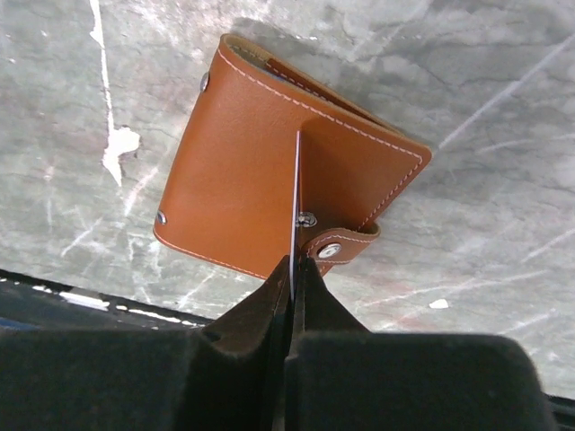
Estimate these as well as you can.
Query: Confirm or deny: the wallet is wider than 10 centimetres.
Result: no
Query: From where this photo was taken, how far away is the wallet (cm)?
Result: ~16.0 centimetres
